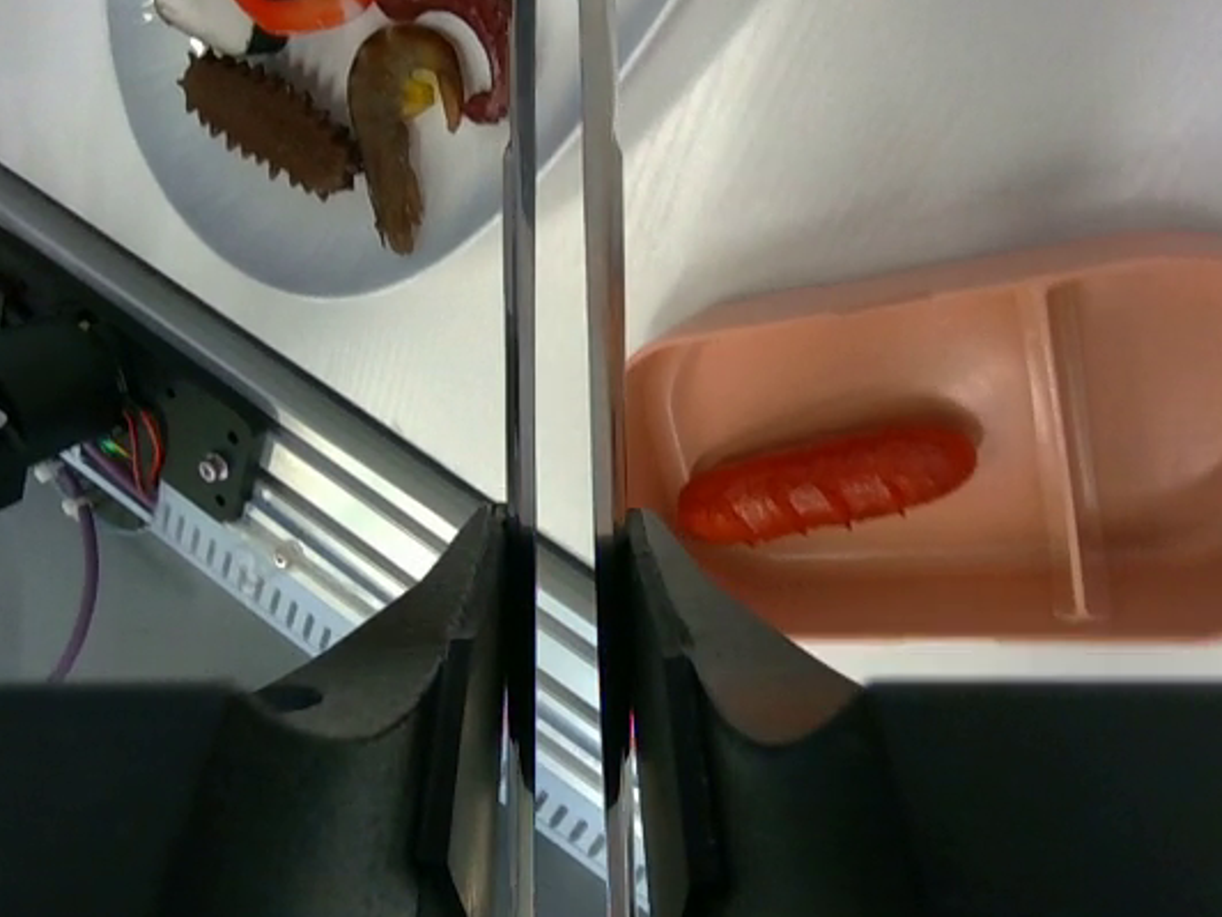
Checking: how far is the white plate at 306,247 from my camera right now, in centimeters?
32.6 cm.
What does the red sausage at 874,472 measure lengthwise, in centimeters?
9.3 cm.
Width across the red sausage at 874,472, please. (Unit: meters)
0.025 m.
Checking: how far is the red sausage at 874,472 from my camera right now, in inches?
10.1 in.
